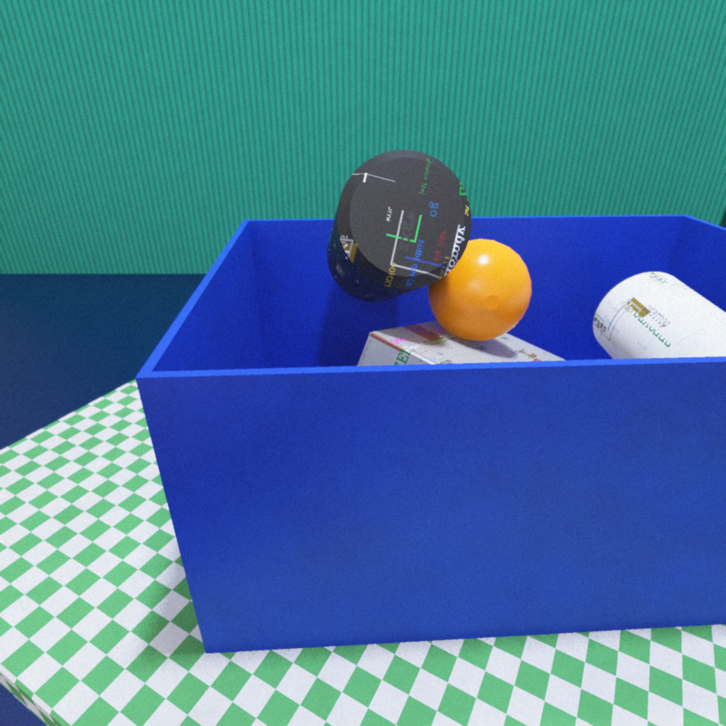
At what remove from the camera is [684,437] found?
20.9 cm

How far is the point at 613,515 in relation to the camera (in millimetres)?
229

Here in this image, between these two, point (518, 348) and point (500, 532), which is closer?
point (500, 532)

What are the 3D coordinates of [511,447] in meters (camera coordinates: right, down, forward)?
(0.062, 0.035, 0.206)

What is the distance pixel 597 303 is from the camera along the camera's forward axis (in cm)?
45.8

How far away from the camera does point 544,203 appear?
3.046 meters

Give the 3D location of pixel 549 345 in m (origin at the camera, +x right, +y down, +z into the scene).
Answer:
(0.181, -0.017, 0.477)

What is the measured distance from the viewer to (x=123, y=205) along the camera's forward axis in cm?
303.2

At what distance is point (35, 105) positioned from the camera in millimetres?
2769

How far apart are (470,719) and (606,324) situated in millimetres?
253

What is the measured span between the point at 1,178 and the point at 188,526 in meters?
3.643

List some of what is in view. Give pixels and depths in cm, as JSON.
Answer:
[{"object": "jar", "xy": [398, 226], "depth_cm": 25.5}]

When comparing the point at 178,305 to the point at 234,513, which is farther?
the point at 178,305

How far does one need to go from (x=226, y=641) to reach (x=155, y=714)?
0.042m

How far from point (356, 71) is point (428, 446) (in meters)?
2.988

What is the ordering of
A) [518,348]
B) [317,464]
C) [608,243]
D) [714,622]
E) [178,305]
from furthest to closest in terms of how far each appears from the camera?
[178,305] → [608,243] → [518,348] → [714,622] → [317,464]

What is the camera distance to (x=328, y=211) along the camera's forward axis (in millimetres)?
3060

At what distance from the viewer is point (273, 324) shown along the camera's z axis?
449mm
